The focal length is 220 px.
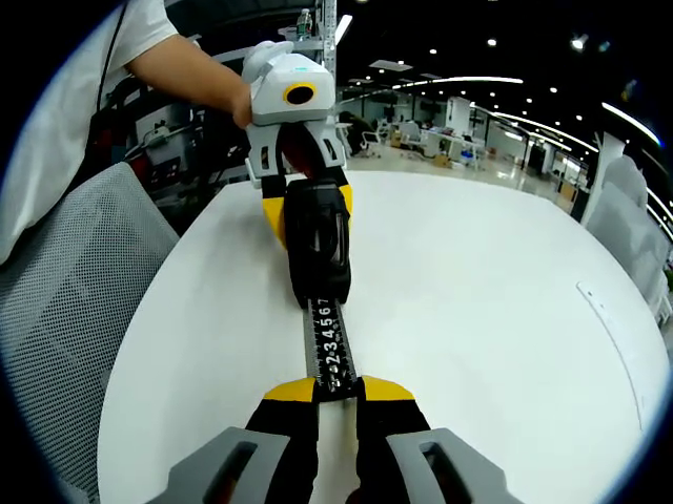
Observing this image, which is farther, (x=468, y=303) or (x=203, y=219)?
(x=203, y=219)

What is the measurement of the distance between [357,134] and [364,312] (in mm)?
4763

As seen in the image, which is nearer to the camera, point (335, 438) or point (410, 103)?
point (335, 438)

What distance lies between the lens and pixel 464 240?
28.0 cm

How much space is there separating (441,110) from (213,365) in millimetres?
6657

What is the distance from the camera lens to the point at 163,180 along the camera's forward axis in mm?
937

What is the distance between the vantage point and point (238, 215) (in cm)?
33.9

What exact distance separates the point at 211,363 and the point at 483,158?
5.68 m

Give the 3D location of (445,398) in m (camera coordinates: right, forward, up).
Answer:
(0.071, 0.118, -0.089)

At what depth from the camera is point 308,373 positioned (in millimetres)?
137

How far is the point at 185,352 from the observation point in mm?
141

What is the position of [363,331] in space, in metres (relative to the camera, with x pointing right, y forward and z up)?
(0.019, 0.168, -0.051)

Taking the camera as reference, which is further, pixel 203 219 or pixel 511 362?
pixel 203 219

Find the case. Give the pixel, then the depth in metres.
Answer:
[318,251], 0.165 metres

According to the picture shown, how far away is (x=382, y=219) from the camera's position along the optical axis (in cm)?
32.2

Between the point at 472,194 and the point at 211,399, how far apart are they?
604mm

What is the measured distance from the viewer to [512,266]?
0.763 ft

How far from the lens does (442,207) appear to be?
37.5cm

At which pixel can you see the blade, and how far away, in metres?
(328, 352), 0.123 metres
